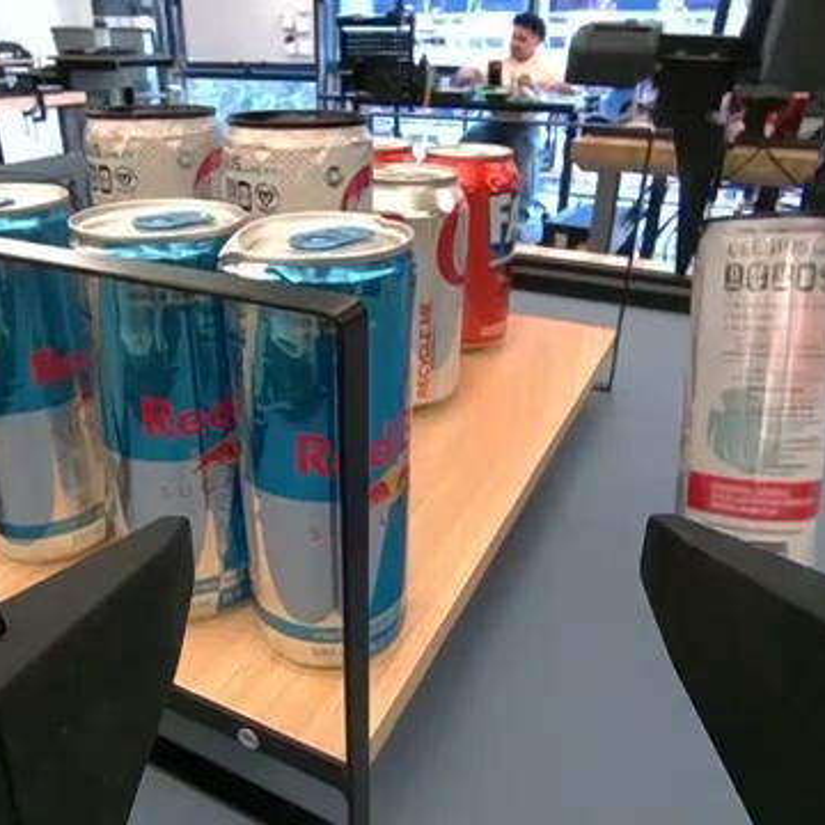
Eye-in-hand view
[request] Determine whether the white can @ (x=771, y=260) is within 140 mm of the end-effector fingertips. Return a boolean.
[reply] False
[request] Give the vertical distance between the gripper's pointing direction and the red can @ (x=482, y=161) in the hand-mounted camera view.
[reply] Up: 51 mm.
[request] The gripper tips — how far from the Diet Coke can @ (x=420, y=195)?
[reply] 284 mm.
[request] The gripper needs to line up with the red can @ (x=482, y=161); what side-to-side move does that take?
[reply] Right: 67 mm.
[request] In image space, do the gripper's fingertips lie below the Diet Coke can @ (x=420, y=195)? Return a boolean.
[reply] True.
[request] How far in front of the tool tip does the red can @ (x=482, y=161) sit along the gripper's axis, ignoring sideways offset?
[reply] 362 mm.
